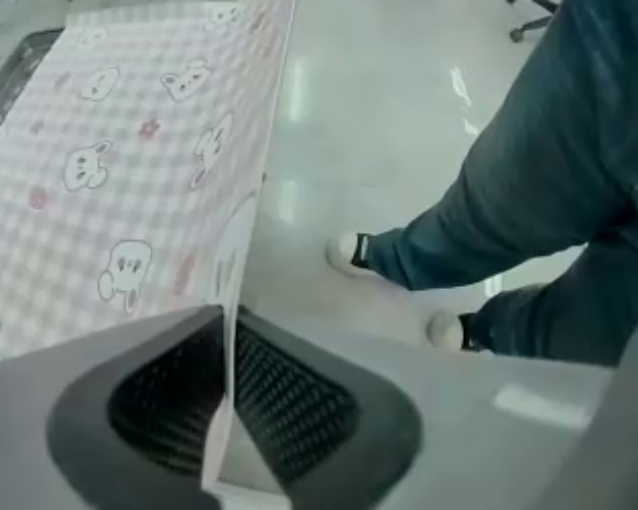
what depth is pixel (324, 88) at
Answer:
I'd say 113.9 centimeters.
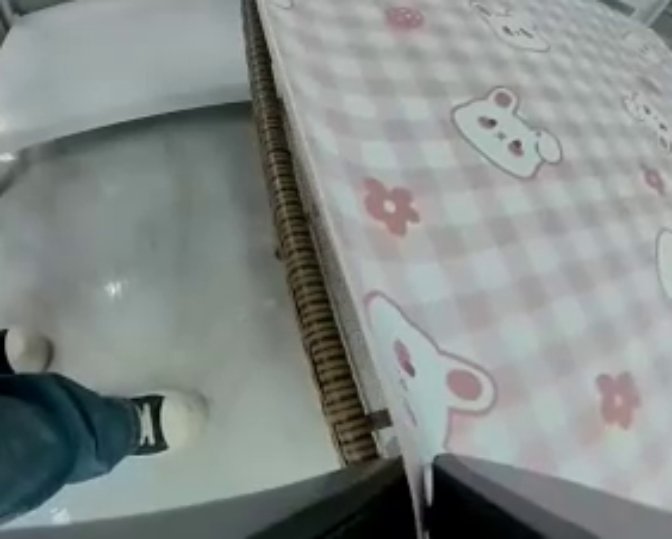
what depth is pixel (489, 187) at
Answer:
I'd say 20.2 centimeters.
